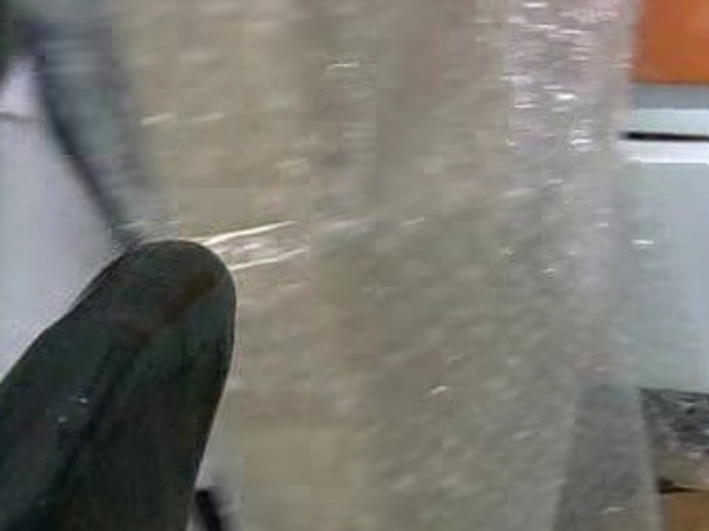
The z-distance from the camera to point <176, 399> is 3 in.
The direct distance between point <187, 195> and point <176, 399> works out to 4 in.
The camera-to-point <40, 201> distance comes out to 16 in.
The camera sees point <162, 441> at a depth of 3 in.
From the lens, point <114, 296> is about 3 in away.
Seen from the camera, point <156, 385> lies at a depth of 3 in.
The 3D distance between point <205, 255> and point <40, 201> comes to 14 in.
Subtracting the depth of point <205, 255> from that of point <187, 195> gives 3 in.
